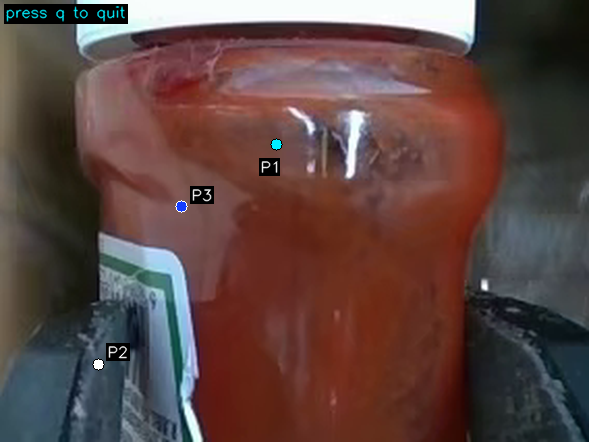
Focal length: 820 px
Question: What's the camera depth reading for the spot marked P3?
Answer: ~85 mm

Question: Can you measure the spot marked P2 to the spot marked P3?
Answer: ~19 mm

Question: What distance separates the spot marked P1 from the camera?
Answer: ~82 mm

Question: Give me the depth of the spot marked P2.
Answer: ~78 mm

